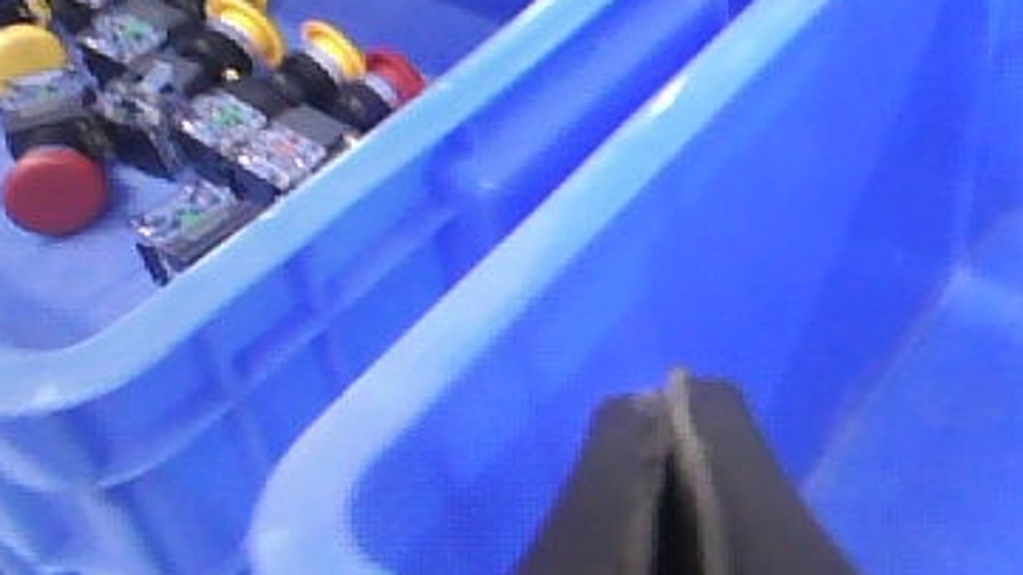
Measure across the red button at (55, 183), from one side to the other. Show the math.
Real size ≈ 3.4 cm
Edge pixels: (55, 148), (55, 233)
Size in the image = 233 - 148 = 85 px
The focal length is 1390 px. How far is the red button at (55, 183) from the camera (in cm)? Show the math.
Depth = focal length · real size / size in the image = 1390 · 3.4 / 85 = 55.6 cm
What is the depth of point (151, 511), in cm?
28.7
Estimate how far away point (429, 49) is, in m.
0.607
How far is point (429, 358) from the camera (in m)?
0.264
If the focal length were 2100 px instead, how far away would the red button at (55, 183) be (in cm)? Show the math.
Depth = focal length · real size / size in the image = 2100 · 3.4 / 85 = 84.0 cm
